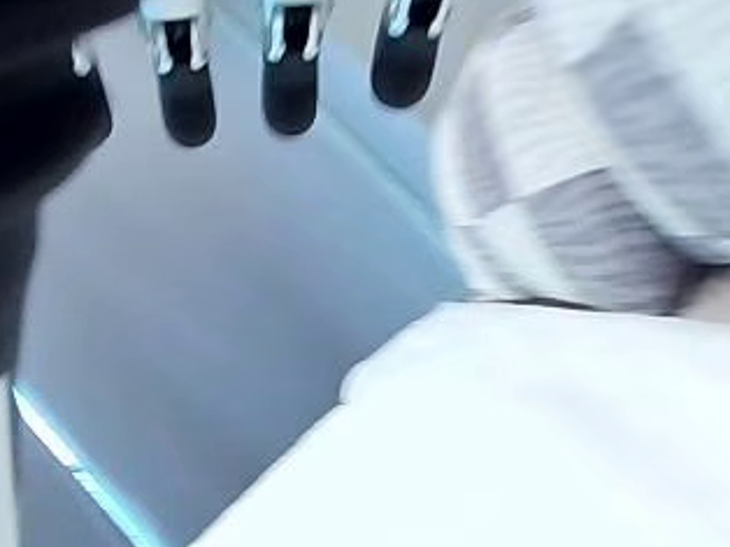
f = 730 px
> I want to know how far the point at (40, 173) is from the camera. Reply in plain English.
The point at (40, 173) appears at a camera distance of 6.6 centimeters.
> ok so the point at (3, 317) and the point at (296, 52), which one is further away from the camera in this shot
Reply in plain English.
Ranking the point at (3, 317) and the point at (296, 52) by depth, the farther comes out as the point at (296, 52).
> Camera-to-point at (305, 73) range? Reply in plain English.
The point at (305, 73) is at a depth of 21.0 centimeters.
> Range to the point at (284, 89)? Reply in plain English.
Seen from the camera, the point at (284, 89) lies at a depth of 21.2 centimeters.
> Find the depth of the point at (40, 17). Reply in plain English.
In camera coordinates, the point at (40, 17) has a depth of 5.7 centimeters.
> So how far away from us is the point at (698, 3) in this picture? Reply in plain English.
Measured from the camera, the point at (698, 3) is 16.2 centimeters away.
> what's the real distance the point at (305, 73) to the point at (40, 17)
Reply in plain English.
The segment joining the point at (305, 73) and the point at (40, 17) has a length of 15.8 centimeters.
